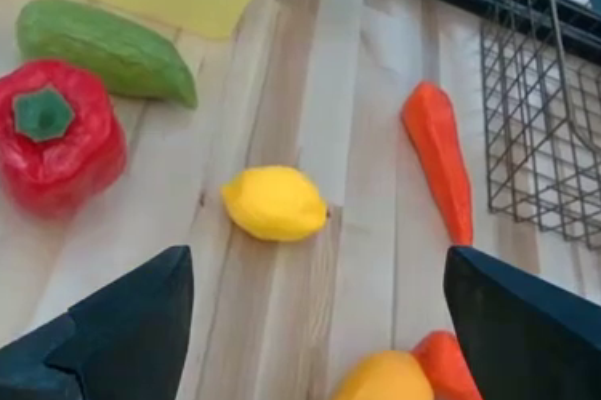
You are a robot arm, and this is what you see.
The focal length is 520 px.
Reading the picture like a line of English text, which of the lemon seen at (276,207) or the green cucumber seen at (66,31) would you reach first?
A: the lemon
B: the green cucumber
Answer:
B
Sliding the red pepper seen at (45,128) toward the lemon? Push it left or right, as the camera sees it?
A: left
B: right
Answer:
B
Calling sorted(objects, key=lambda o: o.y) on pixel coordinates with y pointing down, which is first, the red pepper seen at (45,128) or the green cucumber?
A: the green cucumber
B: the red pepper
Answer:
A
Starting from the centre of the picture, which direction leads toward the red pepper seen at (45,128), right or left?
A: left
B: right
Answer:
A
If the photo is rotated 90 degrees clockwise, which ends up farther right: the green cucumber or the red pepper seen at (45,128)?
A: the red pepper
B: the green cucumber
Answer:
B
